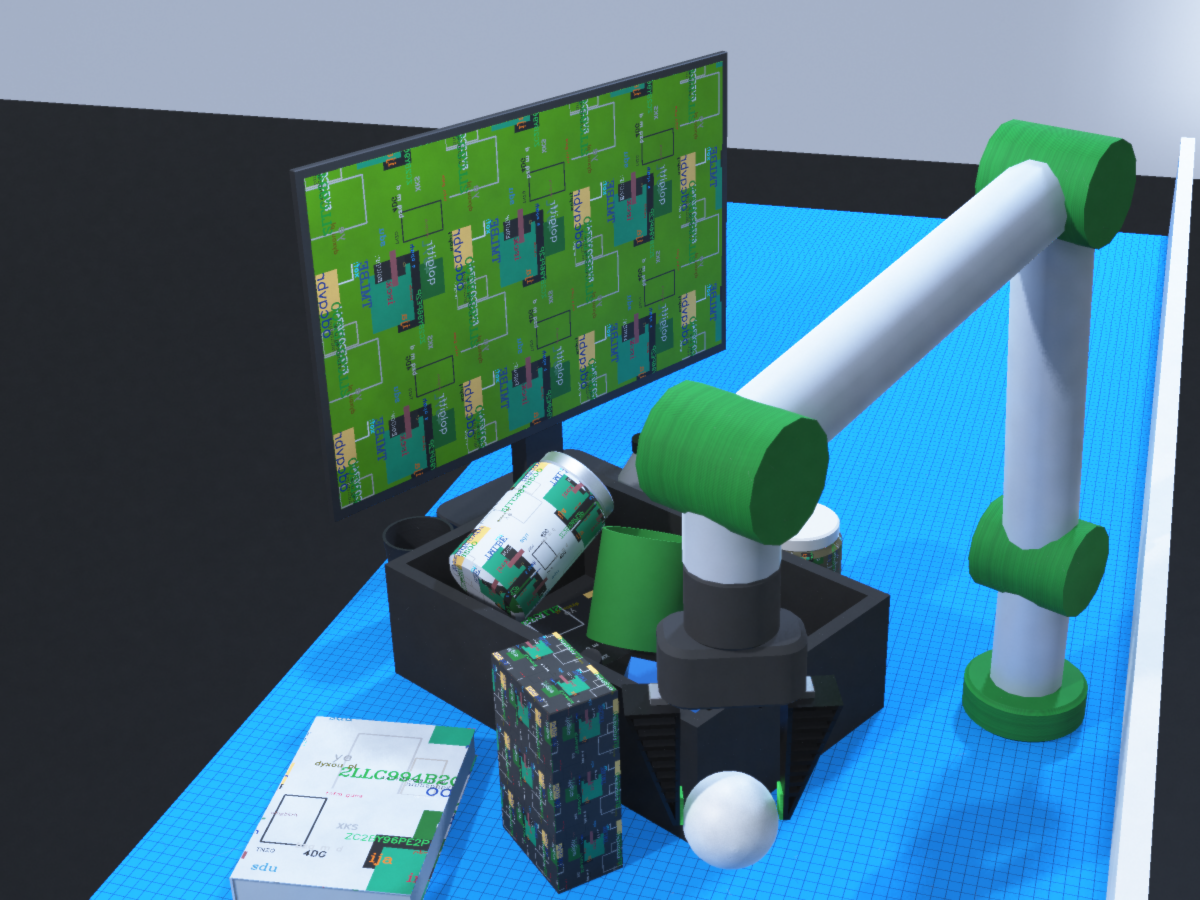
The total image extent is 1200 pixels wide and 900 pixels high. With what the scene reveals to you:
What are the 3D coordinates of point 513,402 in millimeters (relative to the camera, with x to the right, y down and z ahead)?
(-92, -51, 1770)

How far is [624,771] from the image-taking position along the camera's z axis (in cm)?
137.9

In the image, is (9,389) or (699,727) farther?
(9,389)

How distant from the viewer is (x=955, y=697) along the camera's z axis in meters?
1.522

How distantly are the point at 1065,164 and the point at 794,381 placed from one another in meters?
0.317

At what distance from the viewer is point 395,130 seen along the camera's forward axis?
6351 mm

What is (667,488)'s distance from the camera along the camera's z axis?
1.029 meters

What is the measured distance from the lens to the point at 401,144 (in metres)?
1.558

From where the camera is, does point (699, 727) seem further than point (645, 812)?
No

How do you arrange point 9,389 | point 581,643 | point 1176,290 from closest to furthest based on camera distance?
point 581,643, point 1176,290, point 9,389

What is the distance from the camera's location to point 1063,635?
144.3cm

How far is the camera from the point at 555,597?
1.691 metres

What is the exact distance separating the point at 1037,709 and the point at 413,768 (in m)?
0.542

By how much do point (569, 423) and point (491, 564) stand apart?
2.009ft

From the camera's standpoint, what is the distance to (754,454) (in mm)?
983

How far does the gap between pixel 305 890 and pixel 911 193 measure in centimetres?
454.9

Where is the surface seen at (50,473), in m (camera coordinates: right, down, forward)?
(-1.272, 0.054, 3.838)
